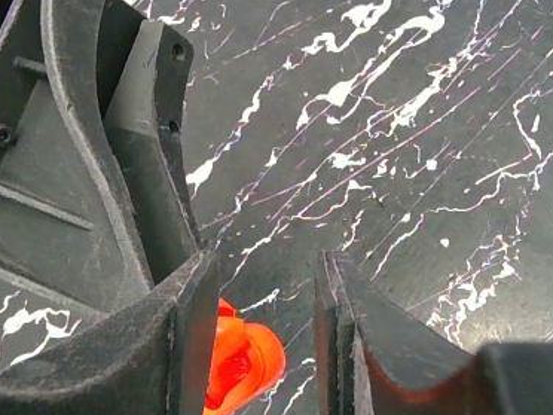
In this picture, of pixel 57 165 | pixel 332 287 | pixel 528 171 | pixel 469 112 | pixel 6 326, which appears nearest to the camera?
pixel 332 287

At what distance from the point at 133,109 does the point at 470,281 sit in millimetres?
208

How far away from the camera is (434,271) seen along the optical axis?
1.083ft

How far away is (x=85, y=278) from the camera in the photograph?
0.165 m

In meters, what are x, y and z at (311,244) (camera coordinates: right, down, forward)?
(0.022, 0.023, 0.359)

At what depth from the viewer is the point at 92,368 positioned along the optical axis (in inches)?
2.93

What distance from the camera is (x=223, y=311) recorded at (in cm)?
16.2

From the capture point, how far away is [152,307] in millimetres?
102

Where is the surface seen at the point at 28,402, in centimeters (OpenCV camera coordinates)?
(-1.8, 1.4, 4.4)

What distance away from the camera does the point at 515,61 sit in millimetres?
353

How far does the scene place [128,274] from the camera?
0.159m

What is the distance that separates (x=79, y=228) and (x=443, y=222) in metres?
0.227

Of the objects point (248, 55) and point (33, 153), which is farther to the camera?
point (248, 55)

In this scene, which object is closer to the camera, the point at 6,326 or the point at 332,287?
the point at 332,287

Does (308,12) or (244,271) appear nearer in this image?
(244,271)

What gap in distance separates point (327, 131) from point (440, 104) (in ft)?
0.240

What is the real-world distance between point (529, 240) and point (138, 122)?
0.224m

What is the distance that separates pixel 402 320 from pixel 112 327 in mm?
46

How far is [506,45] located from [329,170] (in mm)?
135

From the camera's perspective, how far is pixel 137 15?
222 mm

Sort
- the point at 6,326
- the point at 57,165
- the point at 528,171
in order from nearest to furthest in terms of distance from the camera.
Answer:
the point at 57,165
the point at 528,171
the point at 6,326

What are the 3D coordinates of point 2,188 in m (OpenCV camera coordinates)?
(-0.080, -0.006, 0.172)

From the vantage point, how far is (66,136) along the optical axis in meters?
0.179
